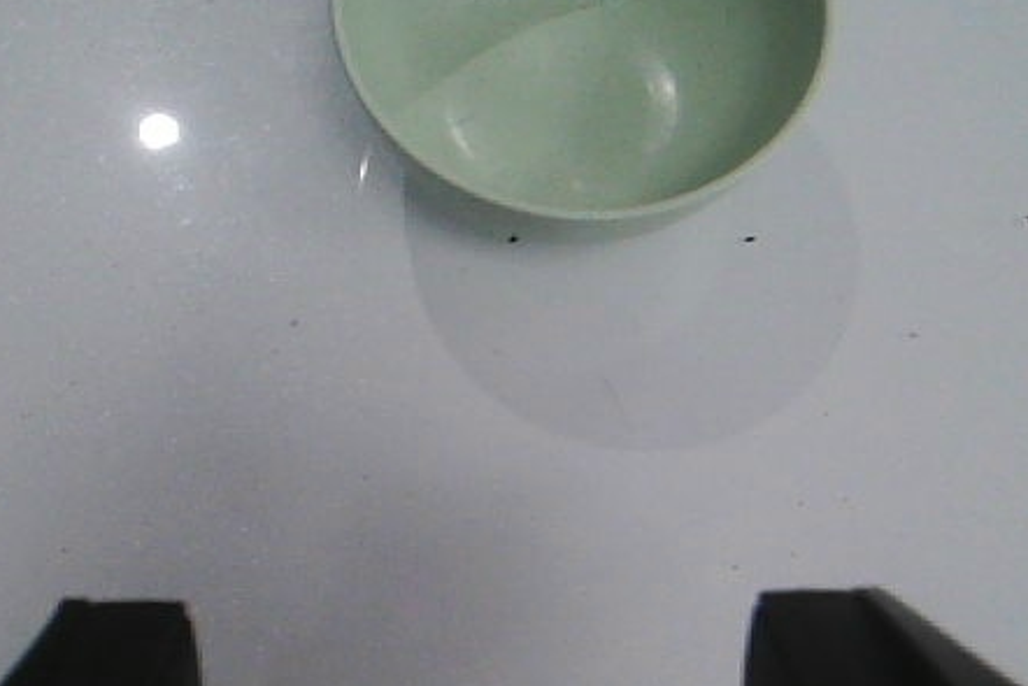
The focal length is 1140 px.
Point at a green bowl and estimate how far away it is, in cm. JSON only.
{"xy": [582, 24], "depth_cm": 37.5}
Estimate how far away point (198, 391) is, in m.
0.330
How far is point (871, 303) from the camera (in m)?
0.344
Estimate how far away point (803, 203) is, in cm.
35.5
